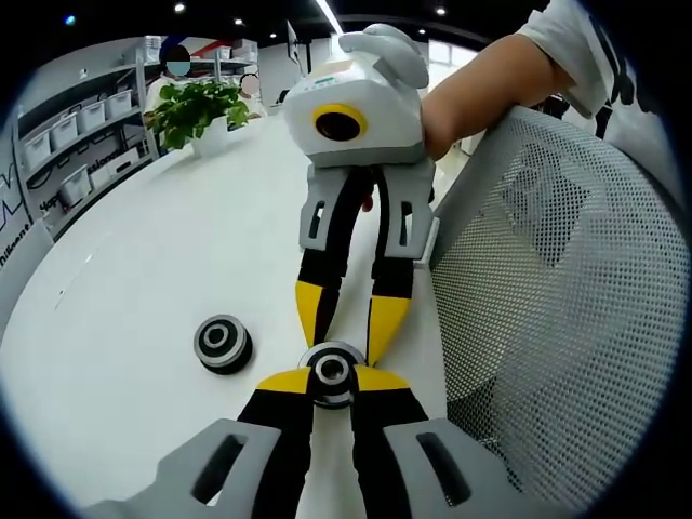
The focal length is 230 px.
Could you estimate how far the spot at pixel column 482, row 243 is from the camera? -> 18.7 centimeters.
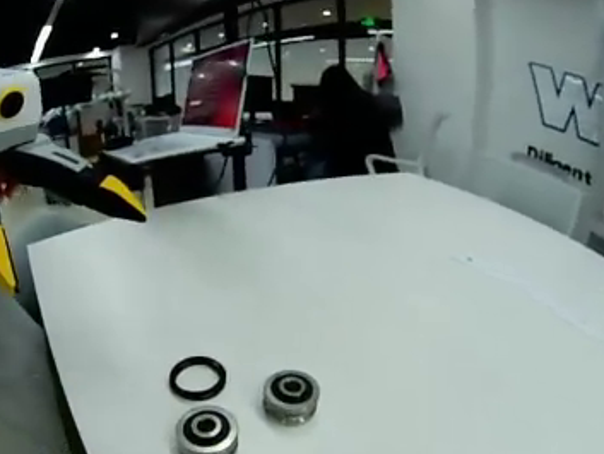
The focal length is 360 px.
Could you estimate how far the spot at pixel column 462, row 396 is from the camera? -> 27.0 centimeters.
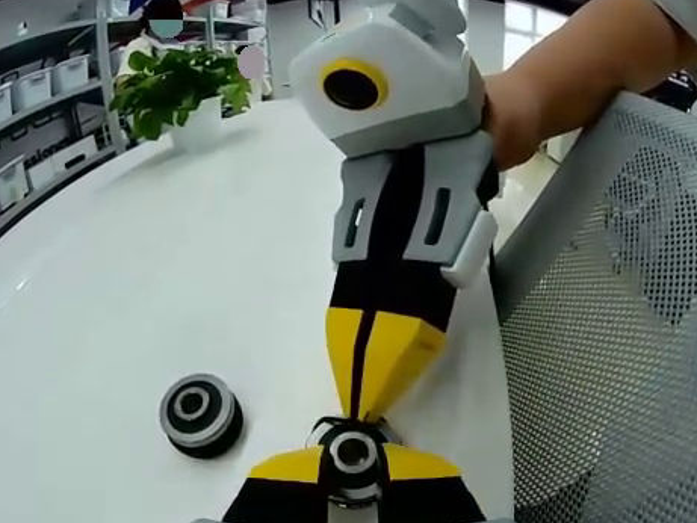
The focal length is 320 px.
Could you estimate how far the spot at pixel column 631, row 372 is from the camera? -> 10.8 centimeters.
